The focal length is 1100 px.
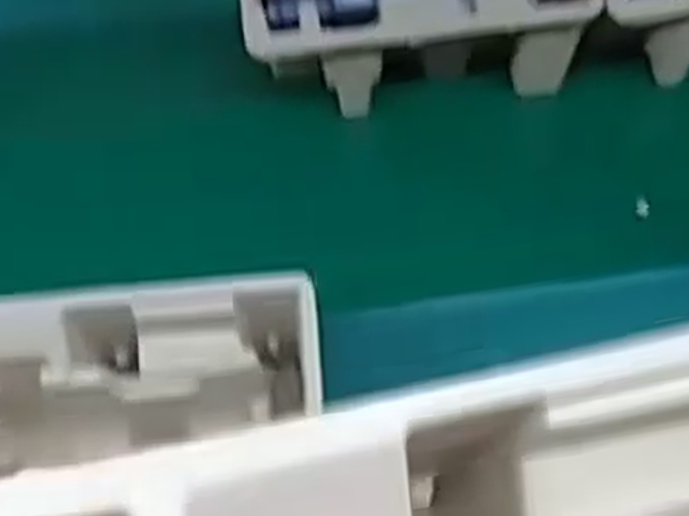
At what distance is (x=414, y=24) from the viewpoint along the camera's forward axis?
27.06 inches

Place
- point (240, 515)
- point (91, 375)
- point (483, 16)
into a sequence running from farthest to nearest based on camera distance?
1. point (483, 16)
2. point (91, 375)
3. point (240, 515)

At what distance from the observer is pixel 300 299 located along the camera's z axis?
1.949 ft

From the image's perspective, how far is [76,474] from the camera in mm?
233

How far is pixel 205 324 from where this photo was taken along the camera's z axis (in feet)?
2.008

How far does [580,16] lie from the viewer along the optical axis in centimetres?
69.0

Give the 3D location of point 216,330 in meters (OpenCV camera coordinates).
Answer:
(-0.069, 0.039, 0.613)

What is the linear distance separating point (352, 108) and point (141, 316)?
0.237 metres

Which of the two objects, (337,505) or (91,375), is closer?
(337,505)

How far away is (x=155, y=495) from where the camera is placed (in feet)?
0.768

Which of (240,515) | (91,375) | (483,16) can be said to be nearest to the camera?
(240,515)

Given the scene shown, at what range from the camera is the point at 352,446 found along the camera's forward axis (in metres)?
0.247

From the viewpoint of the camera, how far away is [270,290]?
597 mm

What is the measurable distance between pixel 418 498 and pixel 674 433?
7.2cm

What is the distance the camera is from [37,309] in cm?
60.6

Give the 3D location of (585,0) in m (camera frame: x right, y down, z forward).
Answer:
(0.153, -0.164, 0.688)

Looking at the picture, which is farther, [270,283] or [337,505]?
[270,283]

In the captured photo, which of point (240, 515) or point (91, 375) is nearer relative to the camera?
point (240, 515)

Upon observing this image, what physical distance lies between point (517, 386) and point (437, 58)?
0.550 metres

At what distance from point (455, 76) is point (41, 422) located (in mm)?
366

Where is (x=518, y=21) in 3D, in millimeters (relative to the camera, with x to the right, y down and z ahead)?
(110, -150, 688)

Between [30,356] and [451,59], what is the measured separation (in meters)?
0.359
